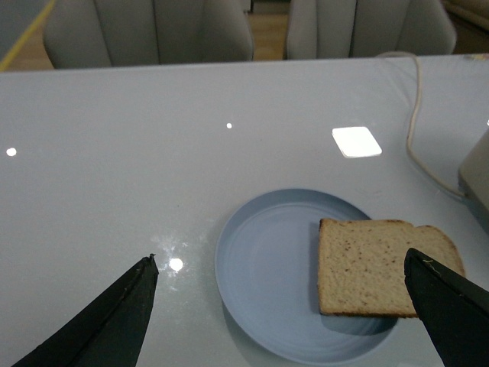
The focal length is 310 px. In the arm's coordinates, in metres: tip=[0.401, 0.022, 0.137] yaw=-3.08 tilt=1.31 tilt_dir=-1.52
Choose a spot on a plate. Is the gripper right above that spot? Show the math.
Plate: pixel (263, 267)
Spot straight below the gripper: below the picture
Offset right in the picture ≈ 0.030 m
Offset up in the picture ≈ 0.118 m
Picture right, in the arm's axes = (cos(yaw), sin(yaw)) = (cos(-3.08), sin(-3.08)) = (-0.998, -0.062)
Picture up, in the arm's axes = (-sin(yaw), cos(yaw)) = (0.062, -0.998)
Move = offset right · picture right + offset up · picture up = 0.030 · (-0.998, -0.062) + 0.118 · (0.062, -0.998) = (-0.023, -0.120) m
New position = tip + move = (0.401, 0.022) + (-0.023, -0.120) = (0.378, -0.098) m
Length of the move = √((-0.023)² + (-0.120)²) = 0.122 m
Lined up (within 0.02 m)? 0.122 ≥ 0.02, so no
